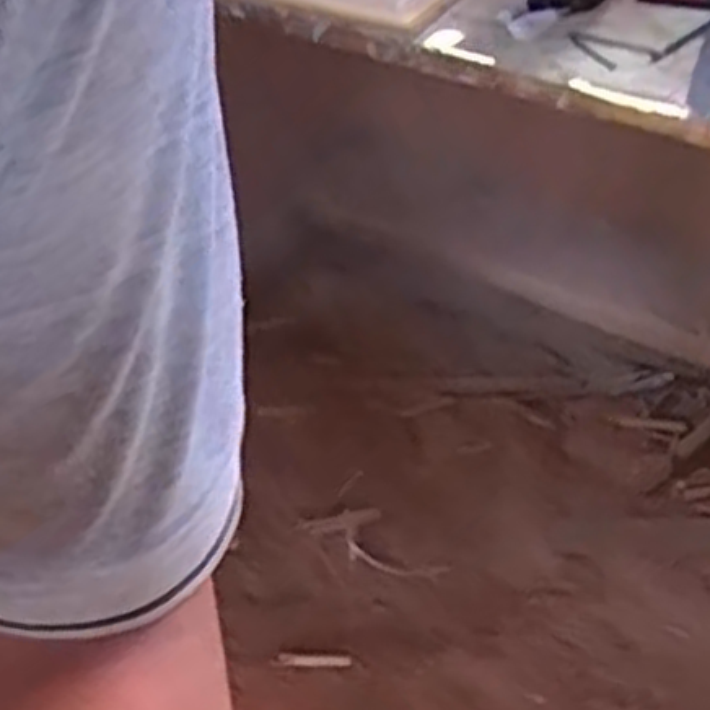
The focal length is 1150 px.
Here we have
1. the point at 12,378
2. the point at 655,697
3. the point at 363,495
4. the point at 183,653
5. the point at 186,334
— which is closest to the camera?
the point at 12,378

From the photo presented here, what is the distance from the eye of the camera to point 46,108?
0.239 m

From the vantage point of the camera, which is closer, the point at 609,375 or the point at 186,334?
the point at 186,334

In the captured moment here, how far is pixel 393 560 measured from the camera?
1.746 m

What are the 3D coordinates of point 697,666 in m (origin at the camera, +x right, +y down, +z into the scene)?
(0.481, 0.438, 1.579)

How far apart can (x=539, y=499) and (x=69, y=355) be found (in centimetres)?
161.9

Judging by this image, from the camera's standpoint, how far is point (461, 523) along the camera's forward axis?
5.940 feet

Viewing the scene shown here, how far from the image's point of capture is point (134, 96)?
0.256 metres

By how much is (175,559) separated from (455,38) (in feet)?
3.650

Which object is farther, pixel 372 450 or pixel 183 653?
pixel 372 450

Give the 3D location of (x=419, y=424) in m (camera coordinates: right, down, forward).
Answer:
(0.111, 0.119, 1.959)

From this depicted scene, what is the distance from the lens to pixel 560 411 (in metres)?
1.985

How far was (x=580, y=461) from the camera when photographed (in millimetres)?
1888

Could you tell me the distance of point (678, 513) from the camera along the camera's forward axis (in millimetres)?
1752

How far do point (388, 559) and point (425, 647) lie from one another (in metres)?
0.178

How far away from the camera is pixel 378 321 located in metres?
2.184

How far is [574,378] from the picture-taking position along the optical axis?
206.1cm

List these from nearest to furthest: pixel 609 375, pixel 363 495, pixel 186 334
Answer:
pixel 186 334 < pixel 363 495 < pixel 609 375

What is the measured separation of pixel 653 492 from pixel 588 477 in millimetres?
112

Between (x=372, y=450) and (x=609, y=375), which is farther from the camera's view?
(x=609, y=375)

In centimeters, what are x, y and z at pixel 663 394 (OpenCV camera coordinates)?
(54.5, 7.1, 200.5)

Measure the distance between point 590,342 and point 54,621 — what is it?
1.895 metres

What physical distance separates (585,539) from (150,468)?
4.949 feet
